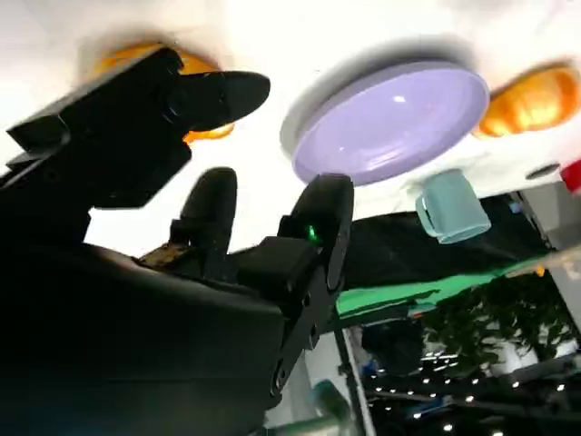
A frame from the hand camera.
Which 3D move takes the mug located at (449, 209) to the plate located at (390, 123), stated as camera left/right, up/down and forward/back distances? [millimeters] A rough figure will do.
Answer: 129 millimetres left, 84 millimetres up and 150 millimetres back
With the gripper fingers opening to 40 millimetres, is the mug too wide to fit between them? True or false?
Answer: True
